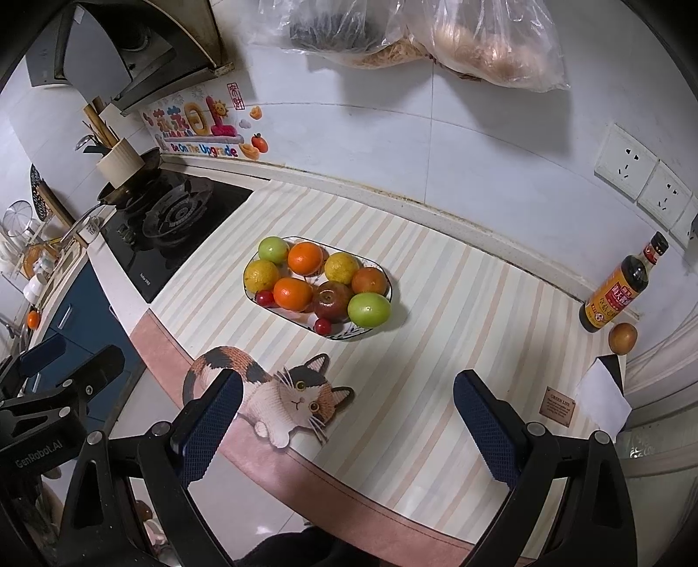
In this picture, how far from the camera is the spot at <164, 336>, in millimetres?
467 mm
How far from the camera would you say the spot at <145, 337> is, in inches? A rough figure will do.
18 in
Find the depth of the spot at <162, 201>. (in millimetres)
655 mm
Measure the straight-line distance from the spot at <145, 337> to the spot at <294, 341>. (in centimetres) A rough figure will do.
36 cm
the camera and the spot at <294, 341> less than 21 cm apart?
no
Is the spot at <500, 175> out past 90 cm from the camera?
no
